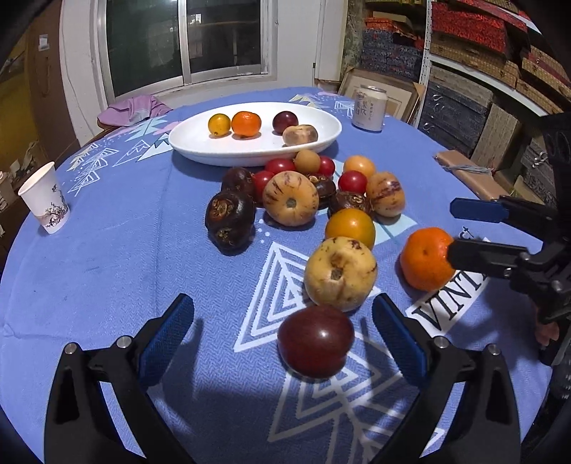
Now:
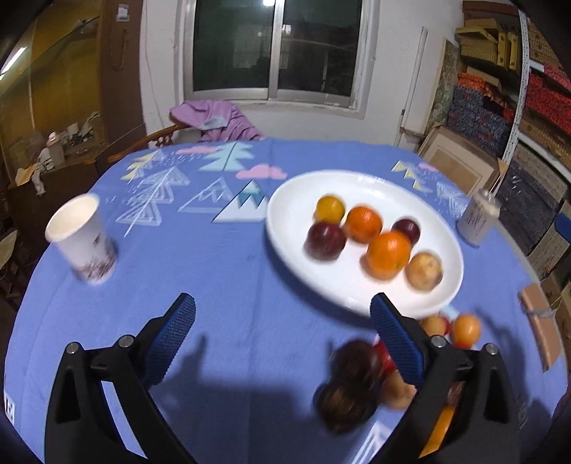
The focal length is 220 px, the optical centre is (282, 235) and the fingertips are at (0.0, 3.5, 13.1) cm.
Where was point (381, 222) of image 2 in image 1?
[259, 118]
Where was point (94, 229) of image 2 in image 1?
[52, 179]
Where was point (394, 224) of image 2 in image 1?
[274, 118]
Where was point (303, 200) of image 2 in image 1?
[198, 125]
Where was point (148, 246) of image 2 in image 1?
[92, 192]
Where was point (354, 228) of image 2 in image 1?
[238, 126]
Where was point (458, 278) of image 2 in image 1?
[332, 131]
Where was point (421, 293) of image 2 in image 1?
[297, 145]
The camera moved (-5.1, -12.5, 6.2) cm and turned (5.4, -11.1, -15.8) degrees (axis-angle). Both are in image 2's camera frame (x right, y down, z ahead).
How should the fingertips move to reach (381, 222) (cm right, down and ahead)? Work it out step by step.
In image 1: (259, 118)
Lens distortion: too large to triangulate
Depth by eye ≈ 23.9 cm
Right of the camera ≈ 11.6 cm
Down from the camera ≈ -1.5 cm
Offset = (right, down, depth) - fingertips = (11.6, -1.5, 23.9) - (0.0, 3.5, 13.1) = (11.6, -5.0, 10.8) cm
Between the fingers? no
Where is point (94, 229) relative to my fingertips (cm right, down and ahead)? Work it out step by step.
In image 1: (52, 179)
Lens distortion: too large to triangulate
Depth by eye ≈ 15.8 cm
Right of the camera ≈ -18.5 cm
Down from the camera ≈ -0.6 cm
Offset = (right, down, depth) - fingertips = (-18.5, -0.6, 15.8) - (0.0, 3.5, 13.1) = (-18.5, -4.1, 2.7) cm
Between the fingers? no
